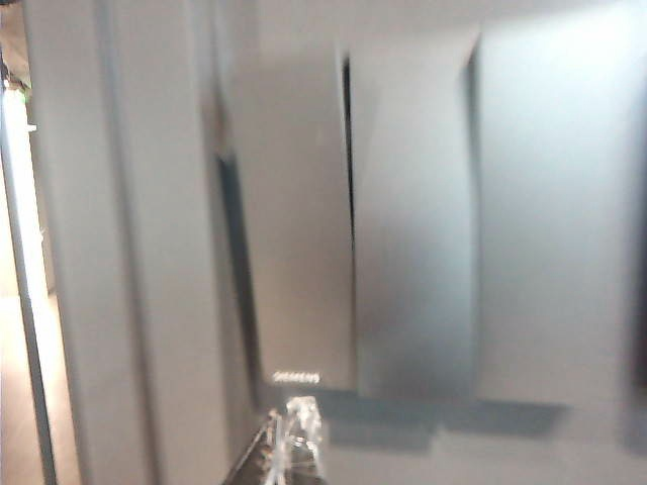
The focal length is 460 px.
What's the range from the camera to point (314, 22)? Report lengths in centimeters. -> Point (314, 22) sits about 13.5 cm away.
